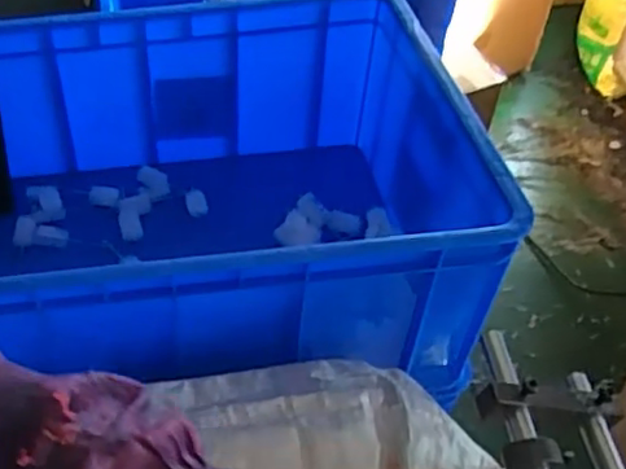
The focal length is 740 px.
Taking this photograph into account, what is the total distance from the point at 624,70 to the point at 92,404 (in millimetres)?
1748

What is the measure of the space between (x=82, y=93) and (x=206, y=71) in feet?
0.543

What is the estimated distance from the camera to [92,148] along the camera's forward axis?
3.253 feet

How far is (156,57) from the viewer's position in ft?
2.961

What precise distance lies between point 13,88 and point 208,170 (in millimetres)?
286

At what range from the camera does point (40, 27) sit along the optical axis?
0.840m

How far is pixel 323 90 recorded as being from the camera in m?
0.998

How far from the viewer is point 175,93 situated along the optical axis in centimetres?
95.0

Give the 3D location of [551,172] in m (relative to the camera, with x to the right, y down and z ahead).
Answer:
(0.529, -0.149, 1.835)

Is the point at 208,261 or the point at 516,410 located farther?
the point at 208,261

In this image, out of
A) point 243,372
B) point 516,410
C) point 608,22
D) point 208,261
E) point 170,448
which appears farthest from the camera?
point 608,22

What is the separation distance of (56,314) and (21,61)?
411 millimetres

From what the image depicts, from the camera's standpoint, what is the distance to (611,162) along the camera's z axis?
6.248 feet

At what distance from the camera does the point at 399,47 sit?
892mm

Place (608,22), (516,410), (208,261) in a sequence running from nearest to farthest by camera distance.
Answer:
1. (516,410)
2. (208,261)
3. (608,22)

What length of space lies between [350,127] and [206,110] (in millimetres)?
202

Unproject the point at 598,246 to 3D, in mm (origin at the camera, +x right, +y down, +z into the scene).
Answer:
(574, 19, 1686)

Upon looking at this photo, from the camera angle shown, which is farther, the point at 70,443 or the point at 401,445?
the point at 401,445

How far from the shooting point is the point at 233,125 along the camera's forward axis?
3.286ft

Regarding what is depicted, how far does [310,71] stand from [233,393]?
0.482 meters

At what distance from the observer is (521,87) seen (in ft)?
7.073

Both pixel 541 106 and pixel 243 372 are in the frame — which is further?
pixel 541 106

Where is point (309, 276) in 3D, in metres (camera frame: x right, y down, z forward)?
(-0.008, 0.034, 0.626)
